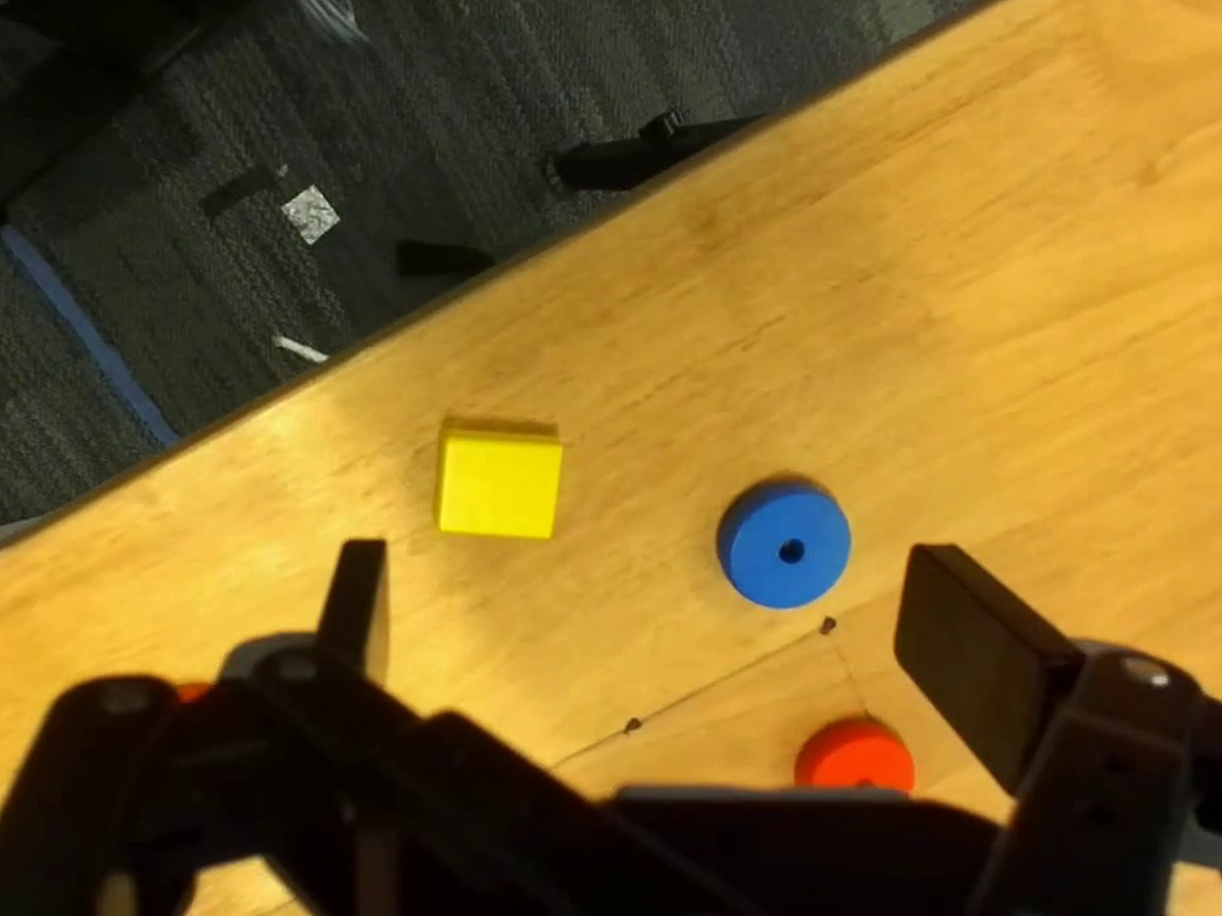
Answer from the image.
Putting the yellow block seen at (496, 478) into the spot the blue disc currently occupies means moving it which way in the image, left or right?
Answer:
right
To decrease the gap between the yellow block seen at (496, 478) and the blue disc by moving only the yellow block seen at (496, 478), do I sweep it right or left in the image?
Answer:
right
